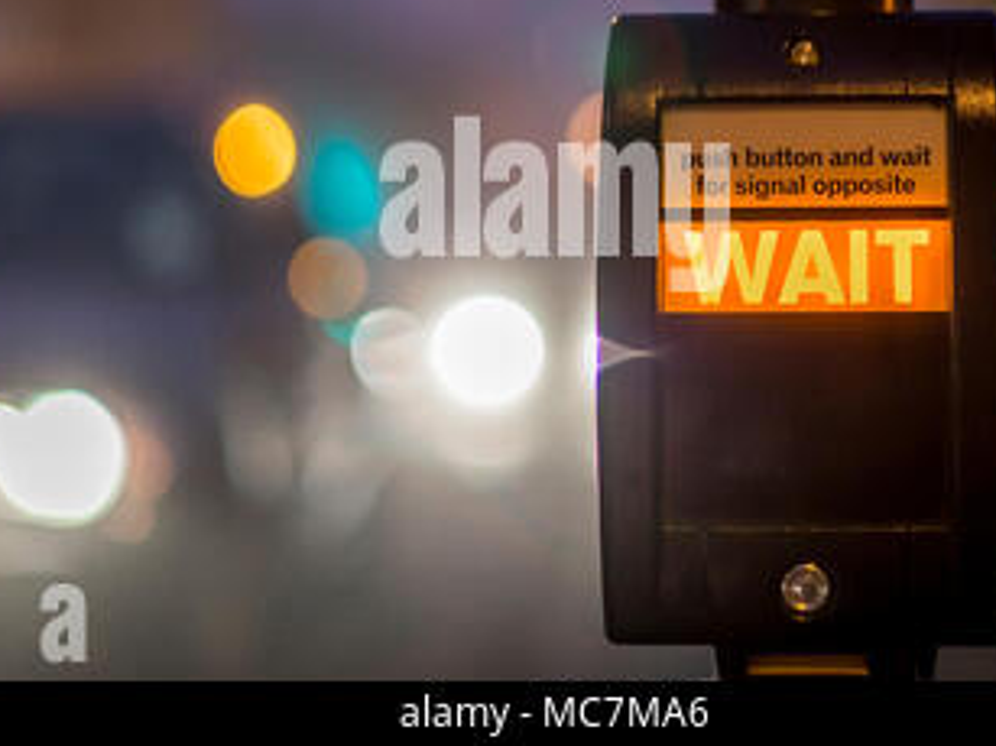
Question: Is it more than 3000 millimeters from the camera to the orange wait sign located at x=802, y=267? Reply YES or NO.
Answer: NO

Question: How far back from the lens is the illuminated wait sign located at x=806, y=209?
Answer: 1183 millimeters or so.

Question: Between the point at x=809, y=277 and the black plastic housing located at x=812, y=384, what's the distance?
Answer: approx 49 millimeters

Question: I'd like the distance from the camera to the sign panel located at x=806, y=157.
Answer: I'd say 1189 millimeters.

Question: What's the range from the camera to the black plastic housing located at x=812, y=384?
Answer: 1179 millimeters.

Question: How do the point at x=835, y=361 and the point at x=520, y=189 compare, which is closer to the camera?
Answer: The point at x=835, y=361, by the look of it.

Question: Depth of the point at x=627, y=364 from the viewer?
Answer: Its depth is about 1191 millimeters.

